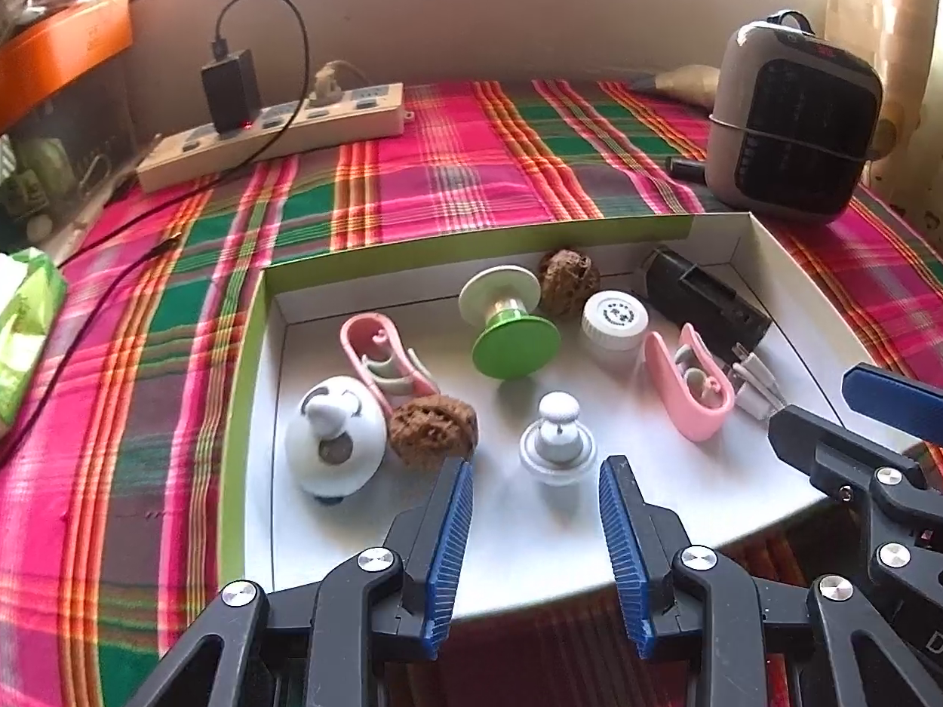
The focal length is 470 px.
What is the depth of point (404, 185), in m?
0.28
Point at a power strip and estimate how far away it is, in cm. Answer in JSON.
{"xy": [367, 112], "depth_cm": 31.6}
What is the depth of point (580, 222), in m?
0.20
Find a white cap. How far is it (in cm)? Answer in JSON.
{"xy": [615, 317], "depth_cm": 18.4}
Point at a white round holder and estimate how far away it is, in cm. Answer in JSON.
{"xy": [338, 425], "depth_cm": 13.9}
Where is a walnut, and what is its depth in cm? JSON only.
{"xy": [430, 429], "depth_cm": 14.2}
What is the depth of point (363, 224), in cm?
24.9
